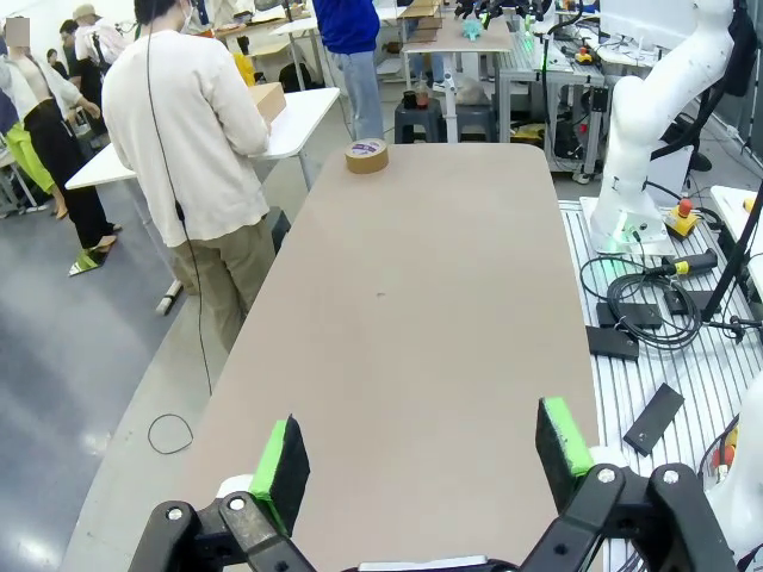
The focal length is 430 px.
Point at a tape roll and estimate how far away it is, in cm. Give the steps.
Location: (366, 155)
Edge pixels: (346, 156), (388, 156)
Span in pixels = 388 - 346 = 42 px
True span ~ 10.7 cm
Distance from the camera = focal length * true span / span in pixels = 430 * 10.7 / 42 = 109.5 cm
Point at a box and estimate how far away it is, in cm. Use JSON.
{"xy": [268, 95], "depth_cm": 138.0}
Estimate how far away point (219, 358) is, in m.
1.867
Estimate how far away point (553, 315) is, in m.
0.685
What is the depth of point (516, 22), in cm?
256.4
